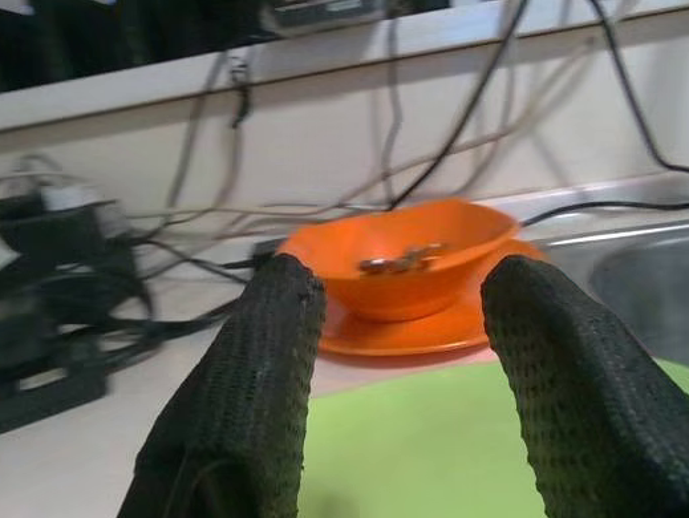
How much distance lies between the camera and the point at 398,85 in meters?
0.563

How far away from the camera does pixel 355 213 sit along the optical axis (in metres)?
0.588

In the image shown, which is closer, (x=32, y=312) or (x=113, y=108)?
(x=32, y=312)

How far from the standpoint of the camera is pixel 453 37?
521 mm

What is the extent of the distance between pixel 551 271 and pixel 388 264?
0.257 meters

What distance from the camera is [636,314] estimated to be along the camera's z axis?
48.6 centimetres

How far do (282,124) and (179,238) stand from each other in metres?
0.180

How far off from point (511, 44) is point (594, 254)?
0.231 metres

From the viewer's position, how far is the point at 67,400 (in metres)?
0.375

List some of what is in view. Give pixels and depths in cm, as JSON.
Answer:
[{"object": "utensil", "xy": [400, 259], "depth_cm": 34.5}]

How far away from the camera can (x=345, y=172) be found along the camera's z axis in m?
0.596

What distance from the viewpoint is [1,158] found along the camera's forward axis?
644mm

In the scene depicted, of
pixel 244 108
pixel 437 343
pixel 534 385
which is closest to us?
pixel 534 385

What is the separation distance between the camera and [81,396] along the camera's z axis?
37.8cm

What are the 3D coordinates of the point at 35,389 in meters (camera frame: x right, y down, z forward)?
(-0.209, 0.089, 0.366)

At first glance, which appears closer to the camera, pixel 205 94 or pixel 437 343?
pixel 437 343

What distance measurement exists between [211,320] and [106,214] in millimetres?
197

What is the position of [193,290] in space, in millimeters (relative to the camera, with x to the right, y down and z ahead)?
(-160, 34, 569)
